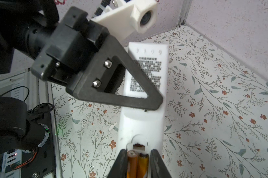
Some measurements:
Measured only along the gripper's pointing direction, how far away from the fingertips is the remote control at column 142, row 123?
25 mm
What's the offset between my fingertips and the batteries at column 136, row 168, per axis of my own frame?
1 mm left, 15 mm down and 2 mm back
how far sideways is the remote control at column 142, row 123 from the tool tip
5 mm right
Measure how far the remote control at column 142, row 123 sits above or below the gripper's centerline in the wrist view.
12 mm up
